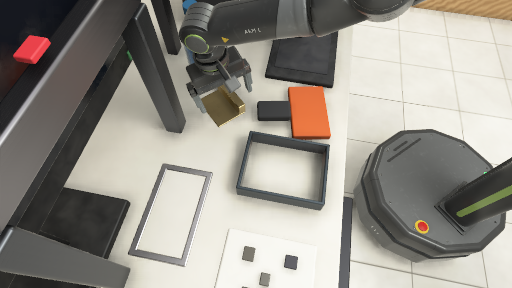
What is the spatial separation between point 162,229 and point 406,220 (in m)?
0.89

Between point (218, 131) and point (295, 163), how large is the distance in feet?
0.64

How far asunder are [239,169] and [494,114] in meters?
1.68

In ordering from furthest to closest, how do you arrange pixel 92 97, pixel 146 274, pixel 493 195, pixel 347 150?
pixel 347 150, pixel 493 195, pixel 146 274, pixel 92 97

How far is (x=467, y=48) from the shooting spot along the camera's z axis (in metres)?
1.89

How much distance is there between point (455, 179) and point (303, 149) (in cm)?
83.7

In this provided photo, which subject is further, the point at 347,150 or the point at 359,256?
the point at 347,150

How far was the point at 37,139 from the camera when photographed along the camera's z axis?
0.987 feet

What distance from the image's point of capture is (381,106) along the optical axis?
1662 millimetres

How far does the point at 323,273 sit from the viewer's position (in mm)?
563

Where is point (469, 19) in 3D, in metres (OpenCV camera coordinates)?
(1.440, -0.840, 2.026)

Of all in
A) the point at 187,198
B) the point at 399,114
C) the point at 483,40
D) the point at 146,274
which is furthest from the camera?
the point at 483,40

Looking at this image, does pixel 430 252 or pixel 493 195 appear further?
pixel 430 252

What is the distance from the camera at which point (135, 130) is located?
71.1cm

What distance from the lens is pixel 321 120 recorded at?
28.09 inches

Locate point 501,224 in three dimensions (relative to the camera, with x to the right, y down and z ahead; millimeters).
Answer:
(888, 291, 1087)

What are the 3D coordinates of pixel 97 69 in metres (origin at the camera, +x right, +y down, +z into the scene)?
(-0.197, -0.093, 0.373)

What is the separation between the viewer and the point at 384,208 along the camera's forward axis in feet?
3.67

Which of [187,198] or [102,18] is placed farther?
[187,198]

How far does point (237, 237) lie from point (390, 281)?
947mm

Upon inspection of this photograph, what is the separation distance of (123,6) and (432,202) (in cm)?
117.8

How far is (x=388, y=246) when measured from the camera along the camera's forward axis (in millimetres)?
1220

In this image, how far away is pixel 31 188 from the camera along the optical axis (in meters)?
0.41
